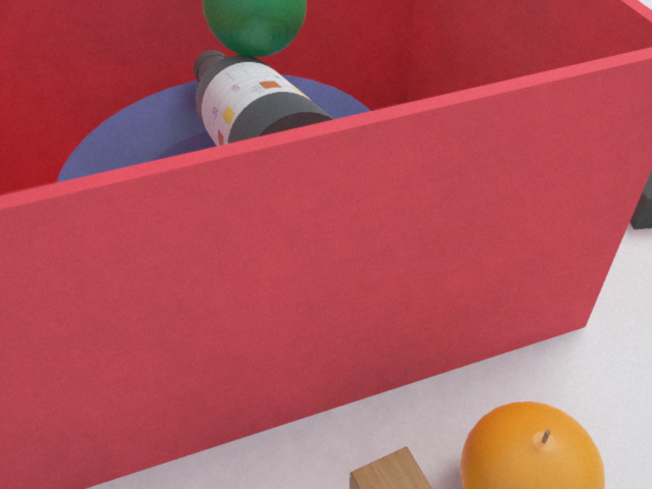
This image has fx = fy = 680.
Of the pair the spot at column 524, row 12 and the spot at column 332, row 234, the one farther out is the spot at column 524, row 12.
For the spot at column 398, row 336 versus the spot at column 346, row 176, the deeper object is the spot at column 398, row 336.
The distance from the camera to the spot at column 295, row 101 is 35.3 cm.
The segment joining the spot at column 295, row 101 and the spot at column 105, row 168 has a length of 20.2 cm.
